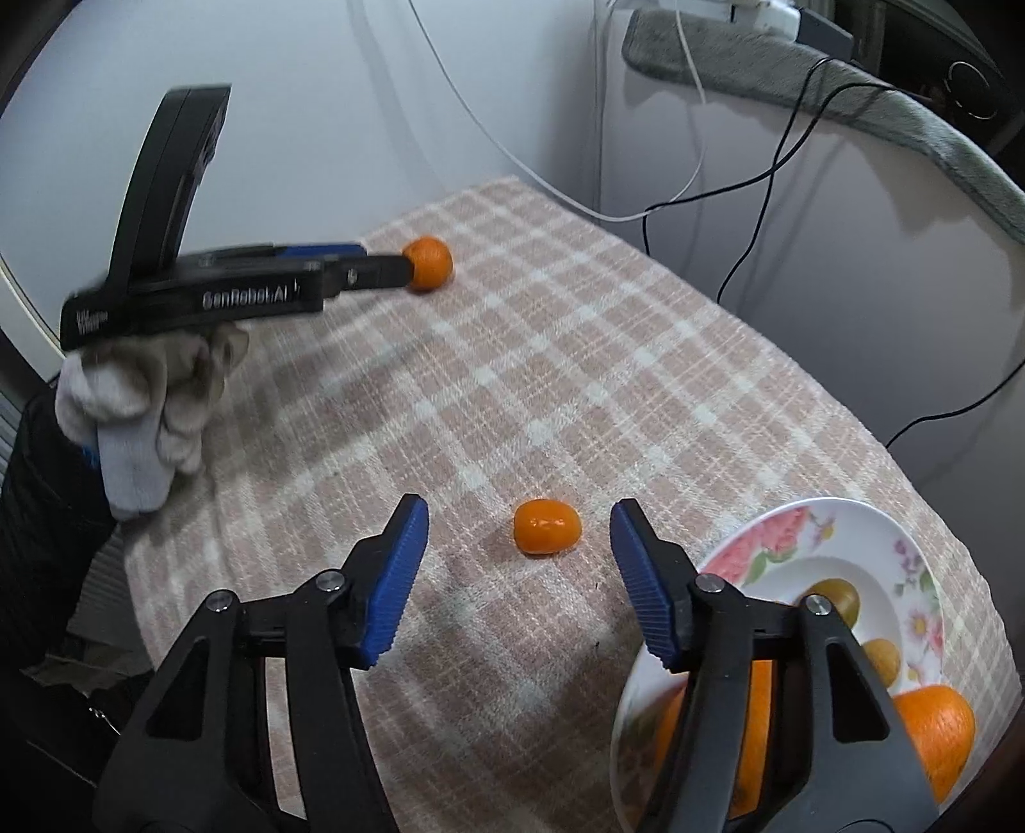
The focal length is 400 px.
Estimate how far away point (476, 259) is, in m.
0.285
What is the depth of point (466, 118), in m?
0.307
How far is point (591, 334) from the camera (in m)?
0.232
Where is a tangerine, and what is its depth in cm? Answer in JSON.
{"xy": [430, 263], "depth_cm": 25.2}
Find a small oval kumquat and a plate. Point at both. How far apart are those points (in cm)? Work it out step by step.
Small oval kumquat: pixel (546, 527), depth ≈ 15.3 cm
Plate: pixel (833, 519), depth ≈ 12.6 cm
Gap in the image plane ≈ 12.8 cm
Depth gap = 15.3 − 12.6 = 2.7 cm
Straight-line distance = √(gap in the image plane² + depth gap²) = √(12.8² + 2.7²) = 13.1 cm
